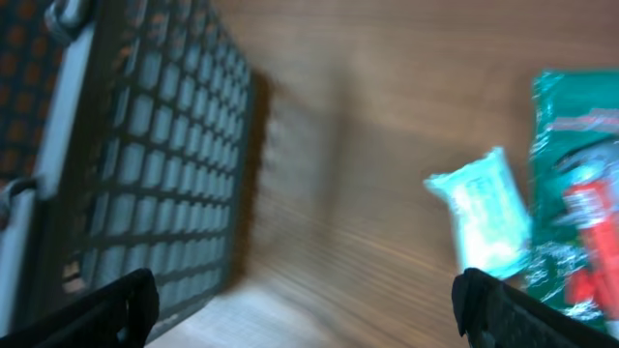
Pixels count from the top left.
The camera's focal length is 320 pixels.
In three-dimensional space, how far apart are the point at (130, 131) and the point at (564, 167)? Tell me briefly.
Answer: The point at (130, 131) and the point at (564, 167) are 38.7cm apart.
At what distance from the camera does the point at (130, 131) appear? Use a full sentence.
Answer: The photo places the point at (130, 131) at a depth of 21.4cm.
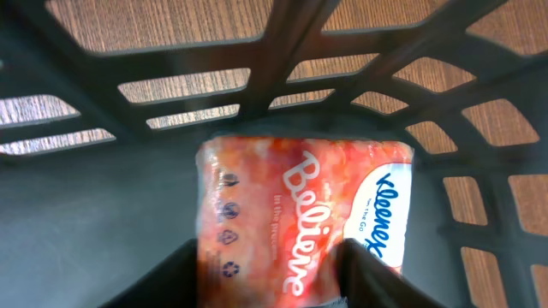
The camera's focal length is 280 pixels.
In three-dimensional space, how far apart are the point at (259, 148) and the point at (281, 156)? Tell me briefly.
Answer: The point at (259, 148) and the point at (281, 156) are 0.7cm apart.
At what distance from the camera does the point at (45, 100) appear? Use a full sentence.
Answer: The photo places the point at (45, 100) at a depth of 12.4cm.
